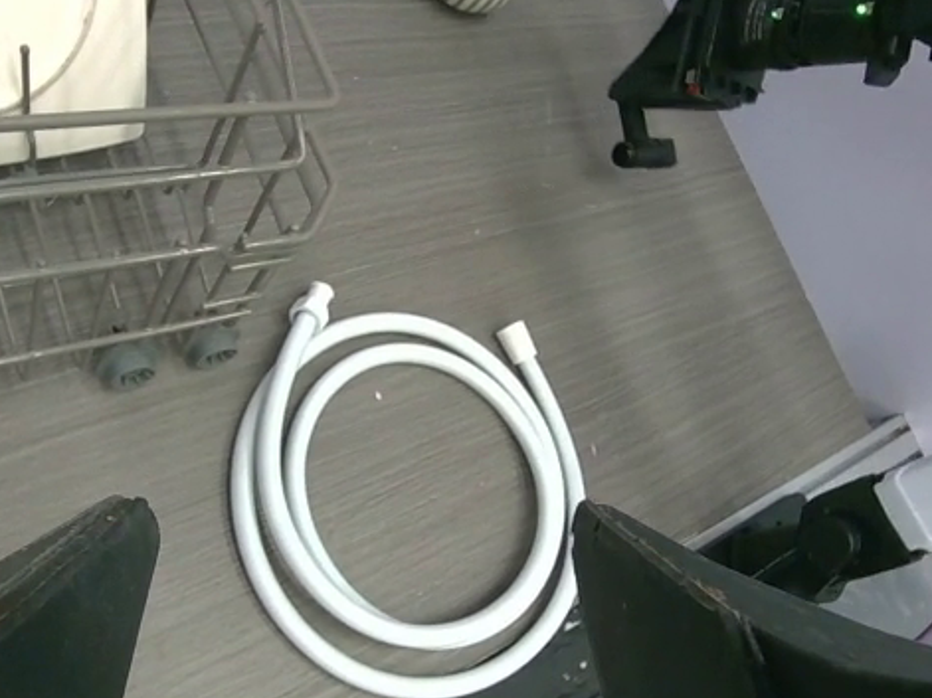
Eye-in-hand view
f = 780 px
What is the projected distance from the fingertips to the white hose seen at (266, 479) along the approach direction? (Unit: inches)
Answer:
About 7.1 inches, forward only.
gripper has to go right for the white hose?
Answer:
No.
